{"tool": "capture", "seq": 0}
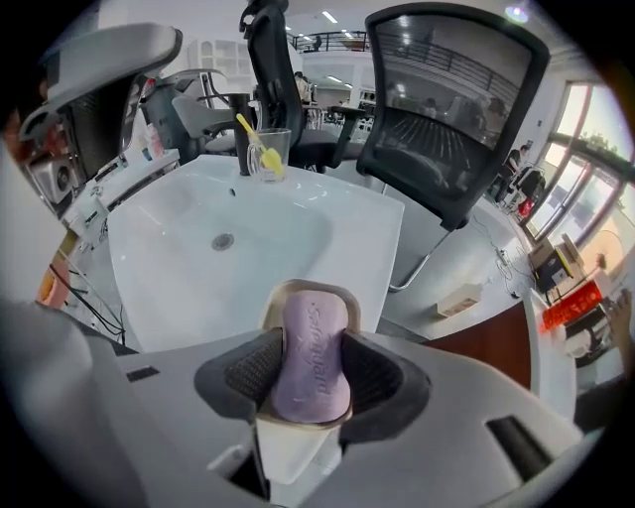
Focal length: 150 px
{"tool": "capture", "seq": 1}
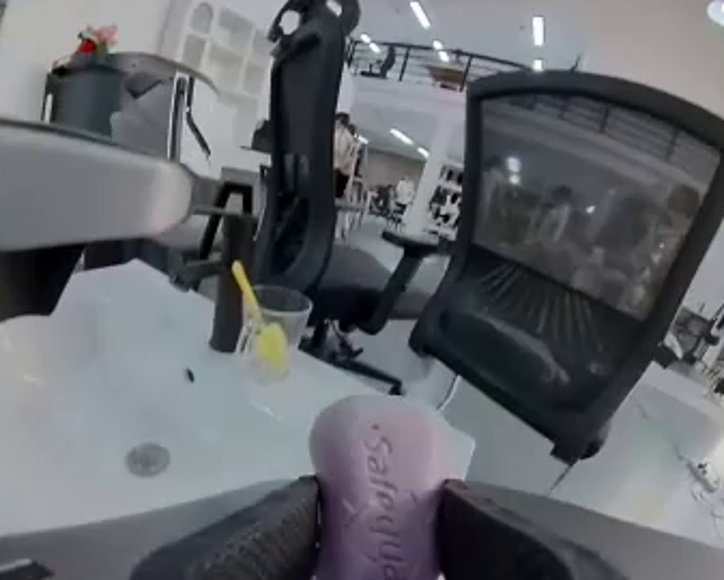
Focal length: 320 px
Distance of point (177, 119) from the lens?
Roughly 48.6 inches.
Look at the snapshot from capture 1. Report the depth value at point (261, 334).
Around 14.4 inches.
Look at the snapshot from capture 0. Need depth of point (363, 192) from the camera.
10.5 inches from the camera.
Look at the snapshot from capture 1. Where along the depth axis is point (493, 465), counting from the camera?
About 37.2 inches from the camera.
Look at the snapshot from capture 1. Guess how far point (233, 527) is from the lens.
Looks like 2.6 inches.
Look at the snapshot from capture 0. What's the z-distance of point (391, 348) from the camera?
Close to 2.8 inches.
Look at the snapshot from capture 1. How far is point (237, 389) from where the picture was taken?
Somewhere near 14.5 inches.
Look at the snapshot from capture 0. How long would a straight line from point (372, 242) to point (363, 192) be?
It comes to 4.8 inches.
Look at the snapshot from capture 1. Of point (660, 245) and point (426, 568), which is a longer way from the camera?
My answer is point (660, 245).
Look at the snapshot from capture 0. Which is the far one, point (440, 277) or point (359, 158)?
I'd go with point (440, 277).
